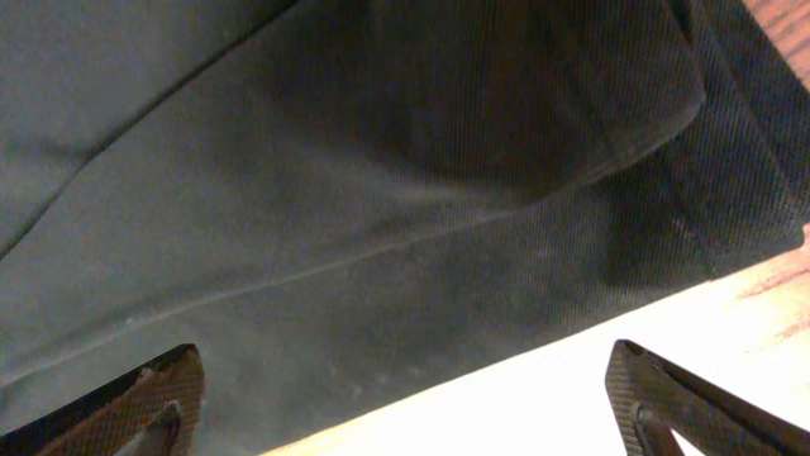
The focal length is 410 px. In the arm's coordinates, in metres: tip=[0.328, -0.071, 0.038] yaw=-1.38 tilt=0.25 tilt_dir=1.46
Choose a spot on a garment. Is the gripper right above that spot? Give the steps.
Garment: pixel (425, 179)
Going straight down, the gripper lands at: (436, 277)
Offset right in the picture ≈ -0.003 m
Offset up in the picture ≈ 0.035 m
Picture right, in the arm's axes = (cos(yaw), sin(yaw)) = (cos(-1.38), sin(-1.38)) = (0.190, -0.982)
Picture up, in the arm's axes = (-sin(yaw), cos(yaw)) = (0.982, 0.190)
Move = offset right × picture right + offset up × picture up = -0.003 × (0.190, -0.982) + 0.035 × (0.982, 0.190) = (0.034, 0.010) m
Goal = tip + move = (0.328, -0.071) + (0.034, 0.010) = (0.362, -0.061) m
Distance to move = √(0.034² + 0.010²) = 0.035 m
Lined up (within 0.02 m)? 0.035 ≥ 0.02, so no
